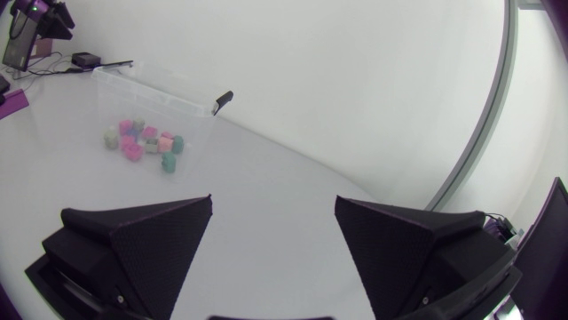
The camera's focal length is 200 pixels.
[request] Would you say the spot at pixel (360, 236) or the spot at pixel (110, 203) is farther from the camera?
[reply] The spot at pixel (110, 203)
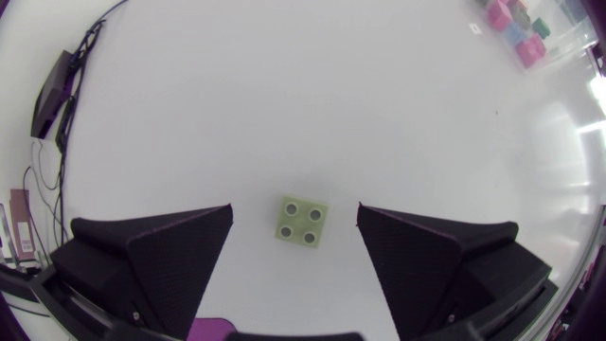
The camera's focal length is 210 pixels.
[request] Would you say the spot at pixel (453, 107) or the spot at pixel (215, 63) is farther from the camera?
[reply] The spot at pixel (215, 63)
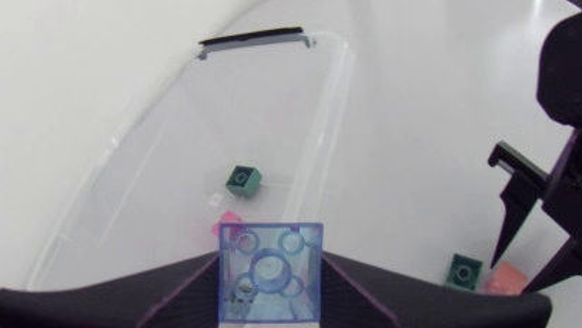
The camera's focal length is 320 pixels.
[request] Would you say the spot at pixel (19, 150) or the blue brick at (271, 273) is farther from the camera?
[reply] The spot at pixel (19, 150)
